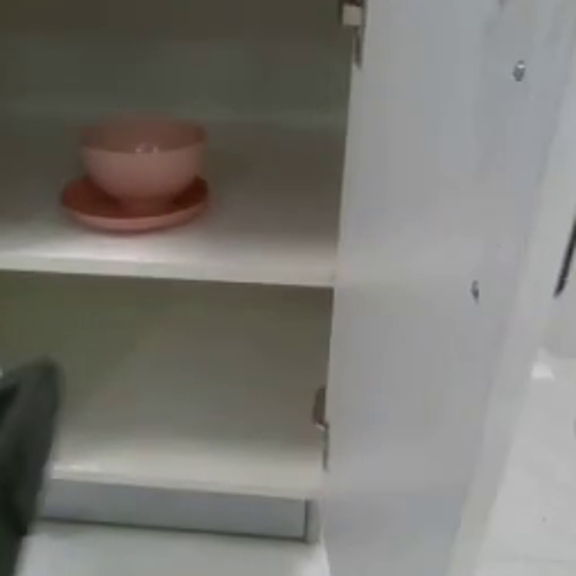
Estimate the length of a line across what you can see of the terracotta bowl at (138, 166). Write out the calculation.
True size ≈ 12.2 cm
Opposite edges: (84, 166), (199, 166)
Size in pixels = 199 - 84 = 115 px
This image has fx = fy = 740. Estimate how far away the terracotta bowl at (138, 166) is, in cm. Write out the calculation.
Distance from the camera = focal length · true size / size in pixels = 740 · 12.2 / 115 = 78.5 cm
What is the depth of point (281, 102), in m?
1.037
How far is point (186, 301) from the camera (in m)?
1.119
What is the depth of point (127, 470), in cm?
90.2
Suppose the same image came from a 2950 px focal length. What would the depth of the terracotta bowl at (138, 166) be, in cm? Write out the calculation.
Distance from the camera = focal length · true size / size in pixels = 2950 · 12.2 / 115 = 313.0 cm
